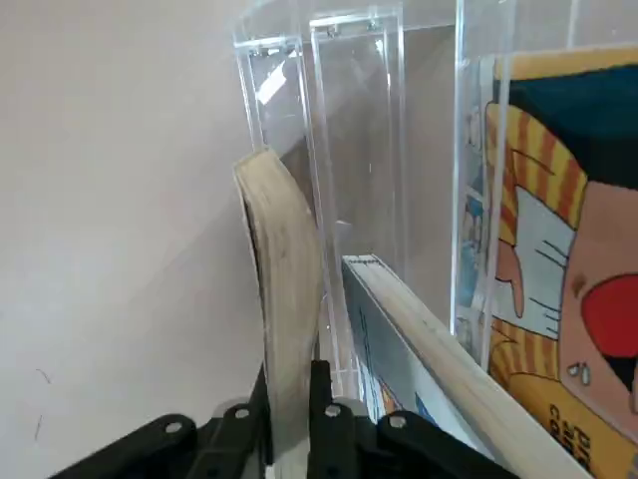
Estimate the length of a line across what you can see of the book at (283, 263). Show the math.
Physical span ≈ 9.9 cm
Endpoints: (269, 149), (307, 439)
Apparent span = sqrt((307 - 269)^2 + (439 - 149)^2) = 292 px
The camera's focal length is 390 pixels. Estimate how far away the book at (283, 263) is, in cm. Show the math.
Depth = focal length * physical span / apparent span = 390 * 9.9 / 292 = 13.2 cm
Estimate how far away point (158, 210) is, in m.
0.329
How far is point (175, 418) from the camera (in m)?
0.107
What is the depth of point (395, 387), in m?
0.193
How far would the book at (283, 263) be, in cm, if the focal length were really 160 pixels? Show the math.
Depth = focal length * physical span / apparent span = 160 * 9.9 / 292 = 5.4 cm
